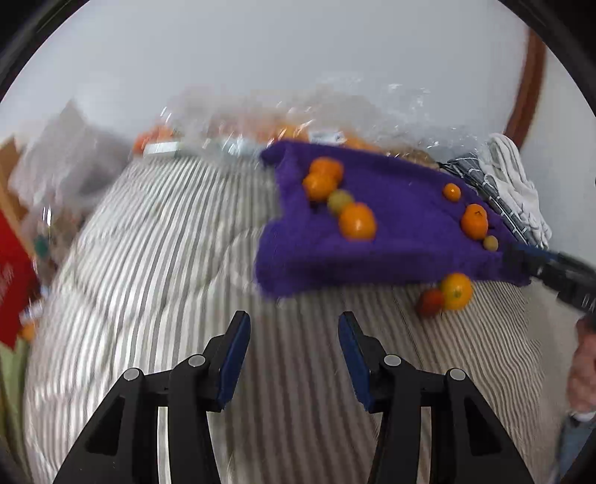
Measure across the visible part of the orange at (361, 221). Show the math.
Real span ~ 3.2 cm
Opposite edges: (338, 221), (375, 221)
Span in pixels = 375 - 338 = 37 px
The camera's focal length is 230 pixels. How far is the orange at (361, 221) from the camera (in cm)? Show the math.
Depth = focal length * real span / span in pixels = 230 * 3.2 / 37 = 19.9 cm
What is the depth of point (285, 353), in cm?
12.9
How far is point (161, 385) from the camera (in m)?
0.064
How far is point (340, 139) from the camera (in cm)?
33.7
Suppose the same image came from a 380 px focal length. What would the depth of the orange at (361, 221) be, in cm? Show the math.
Depth = focal length * real span / span in pixels = 380 * 3.2 / 37 = 32.9 cm
